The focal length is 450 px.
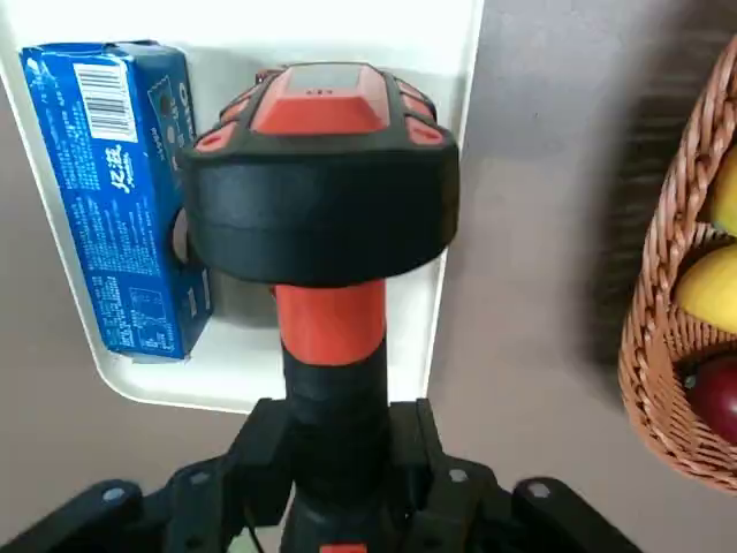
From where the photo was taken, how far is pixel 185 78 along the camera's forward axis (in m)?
0.248

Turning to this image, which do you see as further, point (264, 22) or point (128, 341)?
point (128, 341)

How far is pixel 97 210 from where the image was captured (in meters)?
0.238

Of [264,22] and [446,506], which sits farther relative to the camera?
[264,22]

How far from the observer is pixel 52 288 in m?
0.336

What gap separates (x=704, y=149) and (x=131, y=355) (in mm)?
331

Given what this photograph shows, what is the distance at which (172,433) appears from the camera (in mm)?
403

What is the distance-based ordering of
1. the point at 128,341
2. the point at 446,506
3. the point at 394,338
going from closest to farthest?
the point at 446,506
the point at 128,341
the point at 394,338

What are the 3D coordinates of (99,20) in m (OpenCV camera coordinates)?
(-0.150, -0.143, 0.242)

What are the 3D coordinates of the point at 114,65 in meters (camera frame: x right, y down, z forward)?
(-0.117, -0.098, 0.200)

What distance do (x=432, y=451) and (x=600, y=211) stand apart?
0.218 meters

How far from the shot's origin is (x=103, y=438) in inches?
16.38

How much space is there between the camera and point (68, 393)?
0.391 meters

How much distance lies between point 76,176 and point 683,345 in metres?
0.385

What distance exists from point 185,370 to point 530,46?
33.3cm

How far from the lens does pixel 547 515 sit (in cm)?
8.8

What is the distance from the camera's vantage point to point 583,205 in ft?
0.887

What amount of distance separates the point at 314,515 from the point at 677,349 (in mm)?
288

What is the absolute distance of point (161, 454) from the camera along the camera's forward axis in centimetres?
41.9

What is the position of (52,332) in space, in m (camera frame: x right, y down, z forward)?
(-0.259, 0.041, 0.357)

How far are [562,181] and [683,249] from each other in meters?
0.078

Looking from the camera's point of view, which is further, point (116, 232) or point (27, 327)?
point (27, 327)

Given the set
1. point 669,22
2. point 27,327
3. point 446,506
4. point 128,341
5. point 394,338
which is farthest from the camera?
point 27,327
